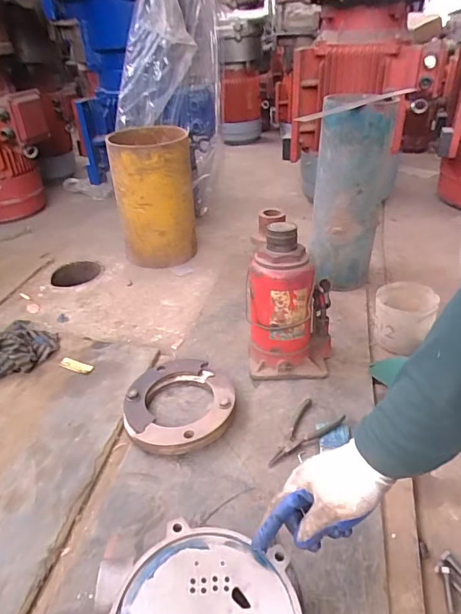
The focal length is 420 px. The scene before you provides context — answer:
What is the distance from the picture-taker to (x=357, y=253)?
1014 millimetres

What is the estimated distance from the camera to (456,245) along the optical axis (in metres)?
1.22

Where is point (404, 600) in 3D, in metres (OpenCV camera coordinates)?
(0.207, 0.349, 0.505)

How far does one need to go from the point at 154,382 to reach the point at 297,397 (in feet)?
0.86

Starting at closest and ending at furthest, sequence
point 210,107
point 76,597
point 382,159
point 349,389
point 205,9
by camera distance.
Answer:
point 76,597, point 349,389, point 382,159, point 205,9, point 210,107

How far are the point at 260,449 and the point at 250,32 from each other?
2.15 m

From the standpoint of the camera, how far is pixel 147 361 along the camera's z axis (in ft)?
2.84

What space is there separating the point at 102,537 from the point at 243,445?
23.9 centimetres

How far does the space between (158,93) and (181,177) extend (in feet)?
0.92

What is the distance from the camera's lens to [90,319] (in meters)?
1.03

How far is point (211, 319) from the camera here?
100.0 centimetres

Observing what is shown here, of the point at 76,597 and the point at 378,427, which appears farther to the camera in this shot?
the point at 76,597

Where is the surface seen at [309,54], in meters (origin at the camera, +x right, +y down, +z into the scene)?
(0.251, -0.797, 1.343)

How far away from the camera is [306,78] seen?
54.81 inches

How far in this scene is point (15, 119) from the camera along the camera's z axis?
1335mm

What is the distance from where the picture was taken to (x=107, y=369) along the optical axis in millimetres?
851

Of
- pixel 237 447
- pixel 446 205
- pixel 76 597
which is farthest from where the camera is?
pixel 446 205

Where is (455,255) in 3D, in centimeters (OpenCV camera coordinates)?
(62.6, -14.3, 118.4)

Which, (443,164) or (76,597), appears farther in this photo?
(443,164)

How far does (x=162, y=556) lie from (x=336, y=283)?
753 mm

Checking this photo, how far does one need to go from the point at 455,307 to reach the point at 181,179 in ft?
2.89

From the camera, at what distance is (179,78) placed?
1.21 m

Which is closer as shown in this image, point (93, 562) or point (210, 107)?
point (93, 562)
